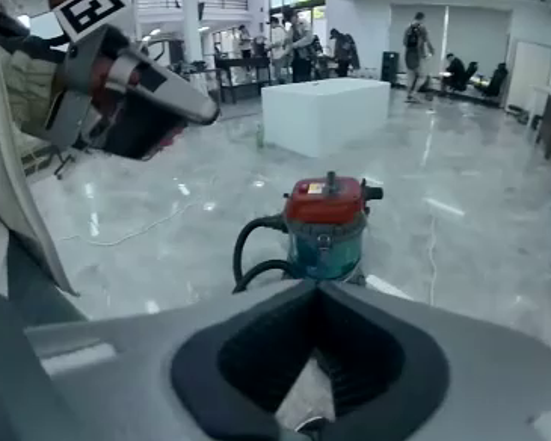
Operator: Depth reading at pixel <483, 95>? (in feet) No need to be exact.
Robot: 12 ft
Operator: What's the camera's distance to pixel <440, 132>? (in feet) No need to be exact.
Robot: 8 ft
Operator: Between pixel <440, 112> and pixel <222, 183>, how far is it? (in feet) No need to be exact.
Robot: 13 ft
